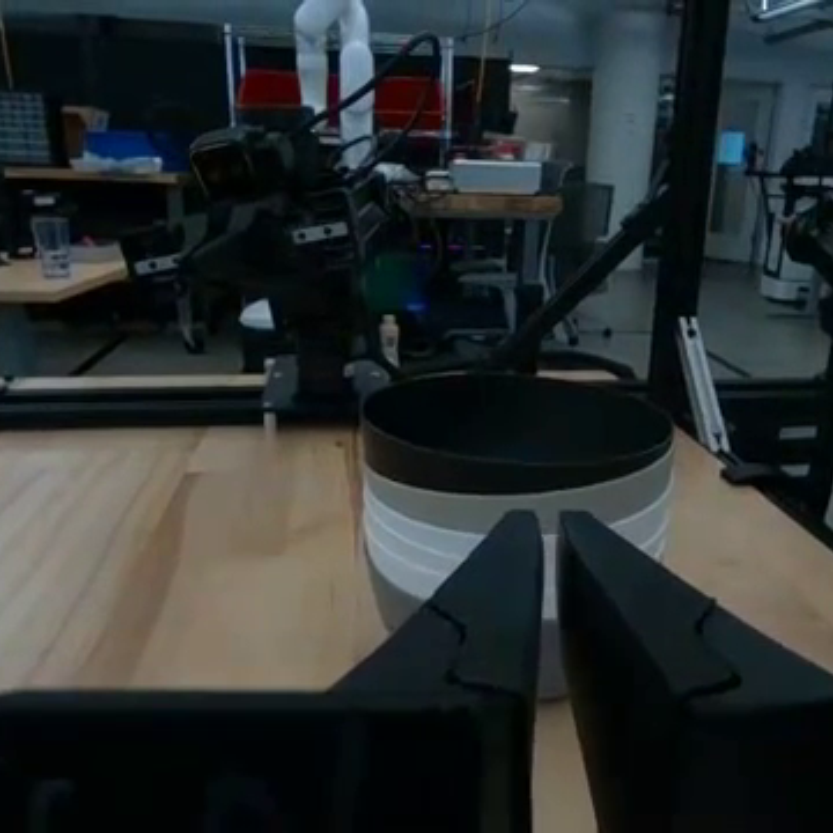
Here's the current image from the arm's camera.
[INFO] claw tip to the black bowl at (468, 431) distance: 33.0 cm.
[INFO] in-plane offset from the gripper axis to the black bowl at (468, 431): Left 2.4 cm, then down 9.9 cm.
